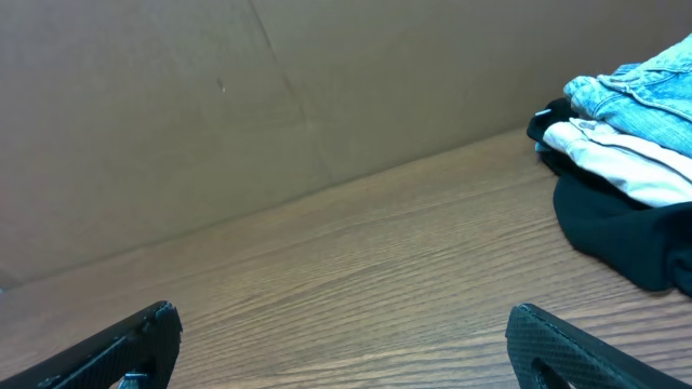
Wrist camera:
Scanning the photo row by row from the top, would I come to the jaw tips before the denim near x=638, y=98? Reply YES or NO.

NO

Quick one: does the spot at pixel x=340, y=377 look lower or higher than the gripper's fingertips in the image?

lower

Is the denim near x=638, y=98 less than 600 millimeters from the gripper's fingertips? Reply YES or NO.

YES

